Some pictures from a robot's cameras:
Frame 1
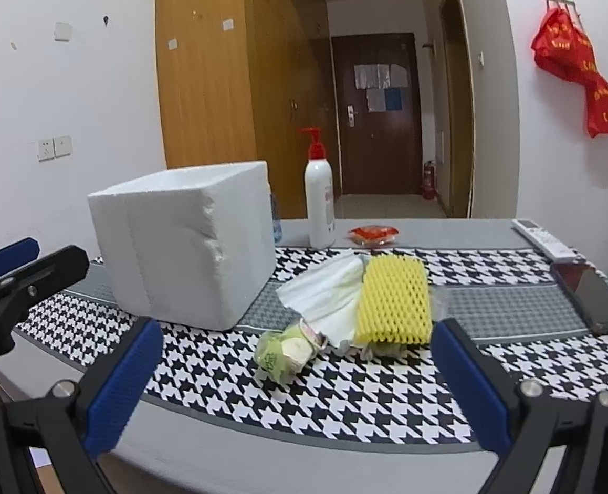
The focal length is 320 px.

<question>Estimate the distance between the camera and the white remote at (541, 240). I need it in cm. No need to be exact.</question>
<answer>43 centimetres</answer>
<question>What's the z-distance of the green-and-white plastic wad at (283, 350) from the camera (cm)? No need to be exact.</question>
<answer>25 centimetres</answer>
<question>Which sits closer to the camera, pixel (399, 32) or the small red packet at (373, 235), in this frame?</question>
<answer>the small red packet at (373, 235)</answer>
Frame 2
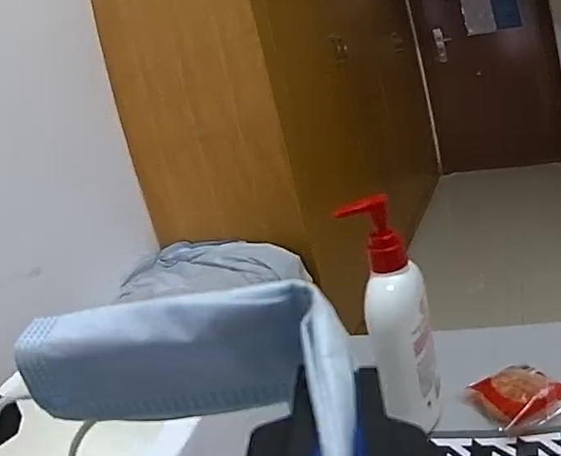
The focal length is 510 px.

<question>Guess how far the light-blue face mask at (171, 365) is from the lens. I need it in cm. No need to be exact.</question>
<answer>12 centimetres</answer>
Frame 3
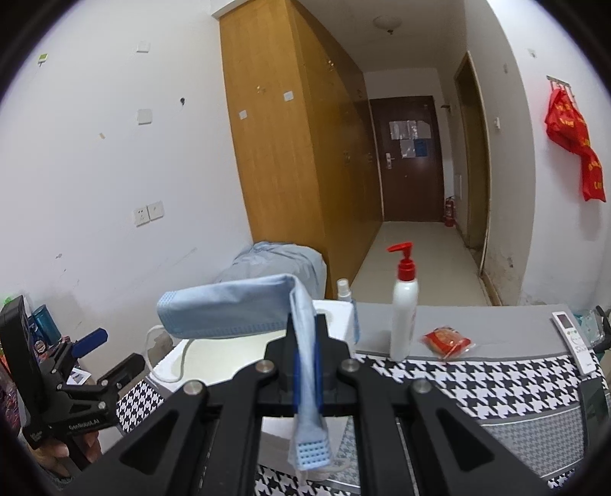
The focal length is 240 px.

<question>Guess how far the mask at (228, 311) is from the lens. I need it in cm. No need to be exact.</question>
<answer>13 centimetres</answer>
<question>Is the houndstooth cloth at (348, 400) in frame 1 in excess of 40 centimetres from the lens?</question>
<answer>no</answer>
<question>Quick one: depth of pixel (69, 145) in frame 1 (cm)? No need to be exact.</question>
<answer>105 centimetres</answer>
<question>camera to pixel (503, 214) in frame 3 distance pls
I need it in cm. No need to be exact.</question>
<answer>120 centimetres</answer>
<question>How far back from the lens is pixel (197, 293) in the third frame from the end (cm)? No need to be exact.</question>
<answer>32 centimetres</answer>
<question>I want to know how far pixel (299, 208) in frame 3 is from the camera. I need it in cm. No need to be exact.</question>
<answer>147 centimetres</answer>
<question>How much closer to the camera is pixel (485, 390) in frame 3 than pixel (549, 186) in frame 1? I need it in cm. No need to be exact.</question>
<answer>89 centimetres</answer>
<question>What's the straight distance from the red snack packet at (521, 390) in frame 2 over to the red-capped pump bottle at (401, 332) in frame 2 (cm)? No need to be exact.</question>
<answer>12 centimetres</answer>
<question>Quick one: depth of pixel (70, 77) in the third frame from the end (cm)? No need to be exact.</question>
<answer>97 centimetres</answer>
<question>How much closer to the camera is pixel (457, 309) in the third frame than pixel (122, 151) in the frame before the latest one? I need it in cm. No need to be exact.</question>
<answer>124 centimetres</answer>
